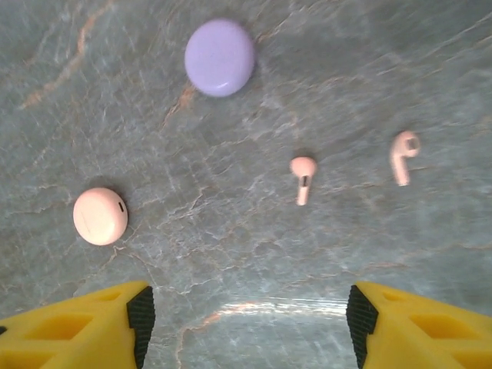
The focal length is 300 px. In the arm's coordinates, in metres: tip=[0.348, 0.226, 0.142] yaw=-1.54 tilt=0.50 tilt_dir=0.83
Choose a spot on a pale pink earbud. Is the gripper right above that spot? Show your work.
Pale pink earbud: pixel (405, 144)
Where the gripper would land: (315, 214)
Gap right in the picture ≈ 0.052 m
Gap up in the picture ≈ 0.046 m
Picture right, in the arm's axes = (cos(yaw), sin(yaw)) = (cos(-1.54), sin(-1.54)) = (0.031, -1.000)
Picture up, in the arm's axes = (-sin(yaw), cos(yaw)) = (1.000, 0.031)
Move = gap right × picture right + gap up × picture up = 0.052 × (0.031, -1.000) + 0.046 × (1.000, 0.031) = (0.048, -0.051) m
Goal = tip + move = (0.348, 0.226) + (0.048, -0.051) = (0.396, 0.175) m
Distance to move = √(0.048² + (-0.051)²) = 0.070 m
Lined up (within 0.02 m)? 0.070 ≥ 0.02, so no
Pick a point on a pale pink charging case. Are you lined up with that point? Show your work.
Pale pink charging case: pixel (100, 211)
Where the gripper would land: (315, 214)
Gap right in the picture ≈ -0.171 m
Gap up in the picture ≈ -0.006 m
Picture right, in the arm's axes = (cos(yaw), sin(yaw)) = (cos(-1.54), sin(-1.54)) = (0.031, -1.000)
Picture up, in the arm's axes = (-sin(yaw), cos(yaw)) = (1.000, 0.031)
Move = gap right × picture right + gap up × picture up = -0.171 × (0.031, -1.000) + (-0.006) × (1.000, 0.031) = (-0.011, 0.171) m
Goal = tip + move = (0.348, 0.226) + (-0.011, 0.171) = (0.337, 0.397) m
Distance to move = √((-0.011)² + 0.171²) = 0.171 m
Lined up (within 0.02 m)? 0.171 ≥ 0.02, so no
